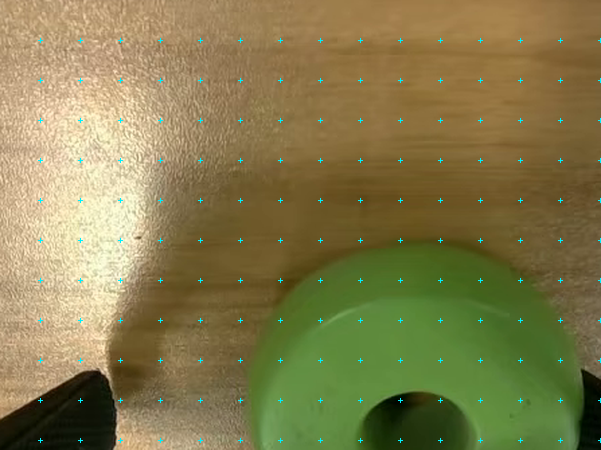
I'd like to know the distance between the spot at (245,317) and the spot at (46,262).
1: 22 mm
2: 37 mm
2
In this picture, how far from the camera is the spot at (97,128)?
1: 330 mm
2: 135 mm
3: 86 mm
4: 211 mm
3
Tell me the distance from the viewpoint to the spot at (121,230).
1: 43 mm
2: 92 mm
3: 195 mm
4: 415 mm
2
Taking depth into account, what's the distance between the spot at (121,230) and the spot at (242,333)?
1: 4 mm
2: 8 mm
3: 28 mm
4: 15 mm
3
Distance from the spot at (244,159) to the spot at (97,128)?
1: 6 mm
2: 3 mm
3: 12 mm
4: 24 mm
4
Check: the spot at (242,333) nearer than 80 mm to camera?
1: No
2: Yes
1
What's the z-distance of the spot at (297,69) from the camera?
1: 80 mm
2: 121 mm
1
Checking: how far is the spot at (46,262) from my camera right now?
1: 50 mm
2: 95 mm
2
